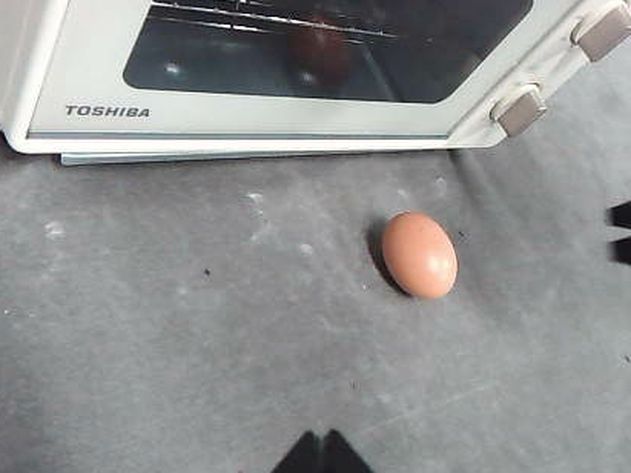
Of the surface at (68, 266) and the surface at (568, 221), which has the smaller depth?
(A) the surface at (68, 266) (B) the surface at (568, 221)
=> (A) the surface at (68, 266)
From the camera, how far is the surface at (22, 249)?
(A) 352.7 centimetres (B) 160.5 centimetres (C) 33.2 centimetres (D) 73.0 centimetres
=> (C) 33.2 centimetres
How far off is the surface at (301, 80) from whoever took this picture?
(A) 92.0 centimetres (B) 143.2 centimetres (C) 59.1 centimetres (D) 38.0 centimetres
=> (D) 38.0 centimetres
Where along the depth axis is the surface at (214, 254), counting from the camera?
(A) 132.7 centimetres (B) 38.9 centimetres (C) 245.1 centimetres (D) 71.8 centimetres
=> (B) 38.9 centimetres
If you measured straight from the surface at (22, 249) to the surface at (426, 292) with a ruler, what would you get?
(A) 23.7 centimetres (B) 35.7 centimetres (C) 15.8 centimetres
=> (A) 23.7 centimetres
